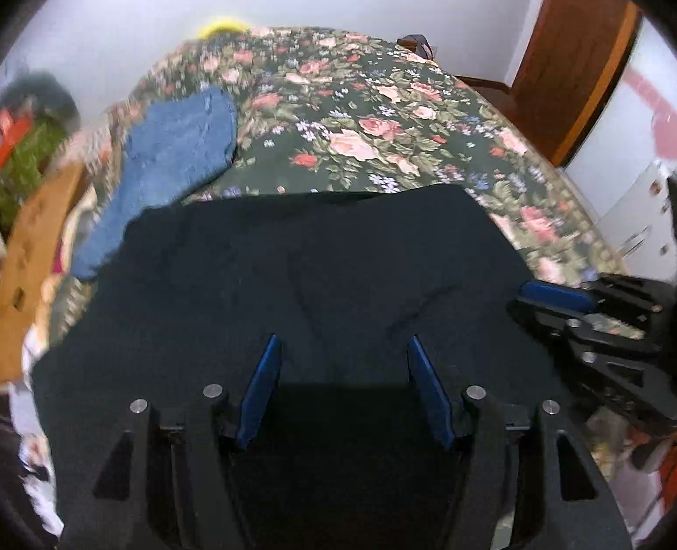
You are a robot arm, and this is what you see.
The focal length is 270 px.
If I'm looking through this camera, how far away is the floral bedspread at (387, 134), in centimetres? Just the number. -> 27.5
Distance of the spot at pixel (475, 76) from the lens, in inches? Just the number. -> 57.4
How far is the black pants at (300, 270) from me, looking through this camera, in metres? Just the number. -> 0.145
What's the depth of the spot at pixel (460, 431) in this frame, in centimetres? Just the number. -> 6.0
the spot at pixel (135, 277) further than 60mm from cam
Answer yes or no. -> Yes
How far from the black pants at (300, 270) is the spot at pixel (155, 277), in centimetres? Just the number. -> 8.9
